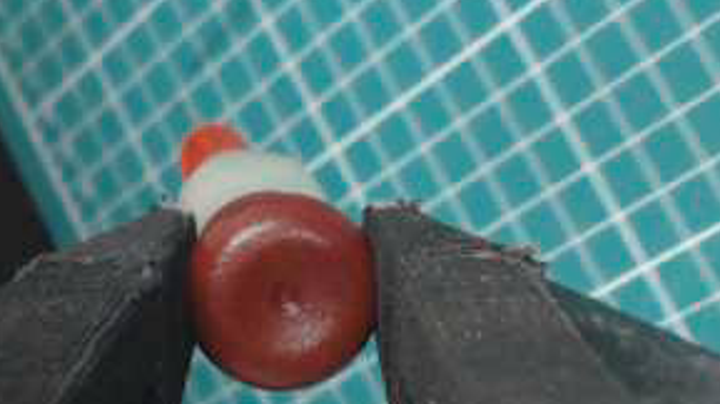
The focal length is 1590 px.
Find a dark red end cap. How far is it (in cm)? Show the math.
Pixel: (282, 268)
Opposite edges: (284, 193), (284, 387)
Apparent span = 387 - 193 = 194 px
Actual span ~ 1.8 cm
Distance from the camera = focal length * actual span / apparent span = 1590 * 1.8 / 194 = 14.8 cm
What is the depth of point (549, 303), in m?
0.111
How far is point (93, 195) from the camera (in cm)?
36.3
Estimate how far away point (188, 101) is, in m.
0.337
